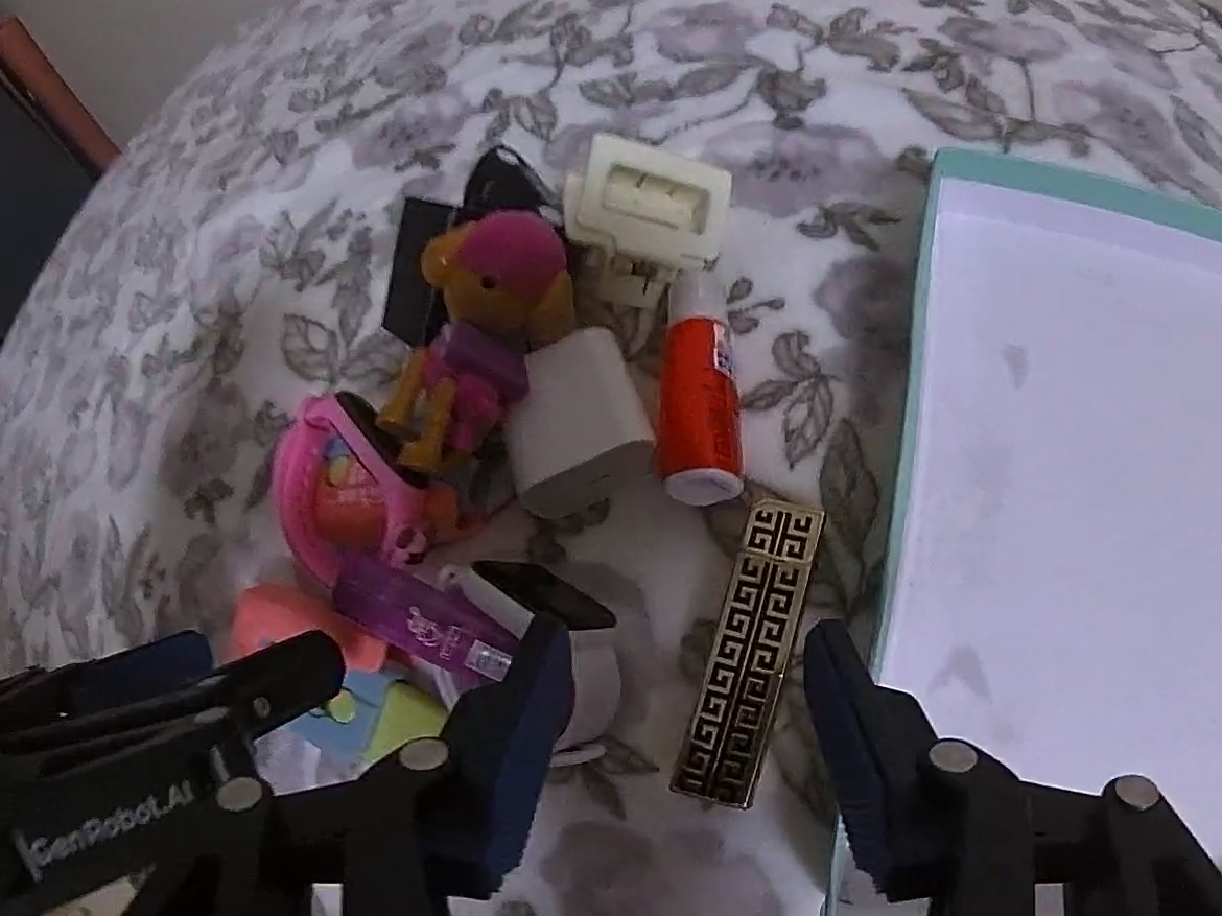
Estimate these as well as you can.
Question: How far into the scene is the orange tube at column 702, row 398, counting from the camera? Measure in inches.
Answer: 6.8

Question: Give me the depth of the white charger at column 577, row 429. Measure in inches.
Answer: 6.8

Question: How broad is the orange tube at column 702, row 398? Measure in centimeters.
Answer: 2.1

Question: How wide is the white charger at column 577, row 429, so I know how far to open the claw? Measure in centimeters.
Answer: 4.0

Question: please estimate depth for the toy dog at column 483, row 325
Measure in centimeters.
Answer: 17.3

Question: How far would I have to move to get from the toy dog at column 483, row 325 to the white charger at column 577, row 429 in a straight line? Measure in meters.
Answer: 0.041

